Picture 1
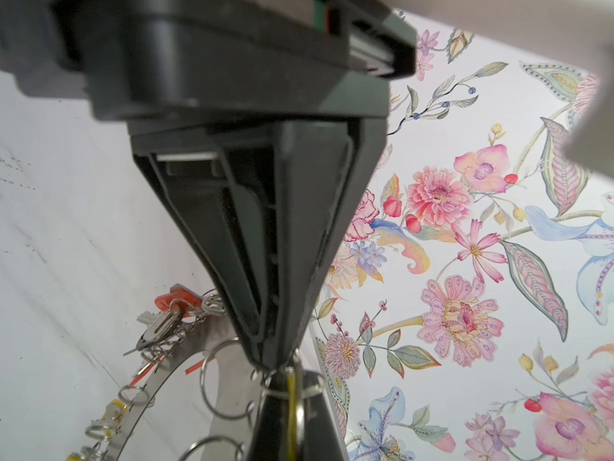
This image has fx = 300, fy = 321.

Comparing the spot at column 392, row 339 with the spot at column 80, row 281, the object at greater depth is the spot at column 392, row 339.
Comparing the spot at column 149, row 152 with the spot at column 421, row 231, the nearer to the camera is the spot at column 149, row 152.
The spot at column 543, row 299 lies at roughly fifty-three centimetres from the camera.
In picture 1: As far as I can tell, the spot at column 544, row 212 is fifty-four centimetres from the camera.
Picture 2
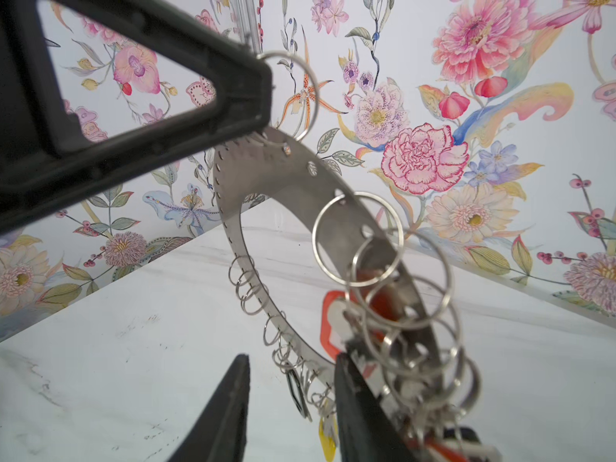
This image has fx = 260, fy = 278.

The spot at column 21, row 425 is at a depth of thirty-two centimetres.
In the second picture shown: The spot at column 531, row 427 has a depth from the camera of thirty centimetres.
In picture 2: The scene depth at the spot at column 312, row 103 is sixty-two centimetres.
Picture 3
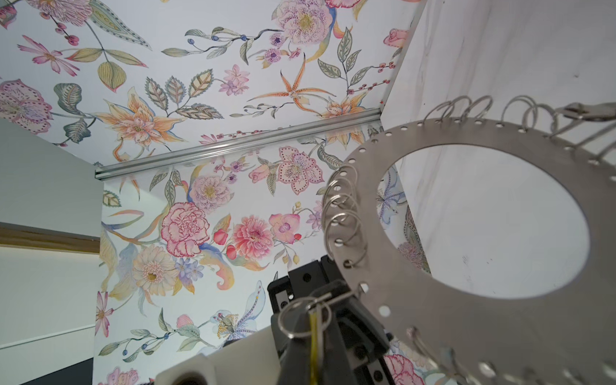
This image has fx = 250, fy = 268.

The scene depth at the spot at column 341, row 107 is seventy-nine centimetres.
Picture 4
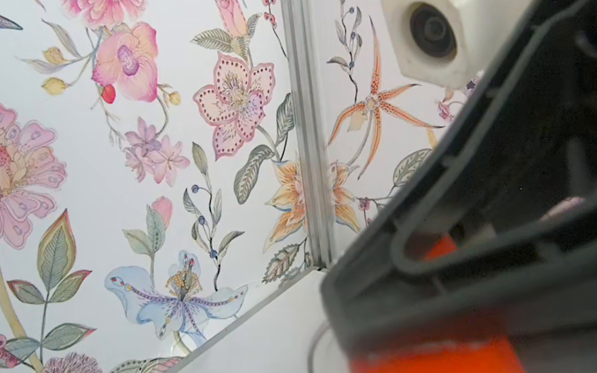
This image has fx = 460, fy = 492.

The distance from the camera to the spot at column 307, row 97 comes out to eighty-three centimetres.
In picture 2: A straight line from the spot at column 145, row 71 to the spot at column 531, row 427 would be eighty-one centimetres long.
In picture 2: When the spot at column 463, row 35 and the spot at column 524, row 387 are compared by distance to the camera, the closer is the spot at column 524, row 387.
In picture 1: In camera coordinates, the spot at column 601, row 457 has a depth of forty-nine centimetres.
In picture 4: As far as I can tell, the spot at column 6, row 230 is fifty-two centimetres from the camera.
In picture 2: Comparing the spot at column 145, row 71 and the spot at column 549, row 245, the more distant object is the spot at column 145, row 71.
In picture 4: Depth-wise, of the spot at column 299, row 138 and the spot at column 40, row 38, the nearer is the spot at column 40, row 38.
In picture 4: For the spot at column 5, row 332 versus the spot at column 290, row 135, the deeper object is the spot at column 290, row 135.
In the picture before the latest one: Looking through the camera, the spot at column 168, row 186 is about eighty-two centimetres away.
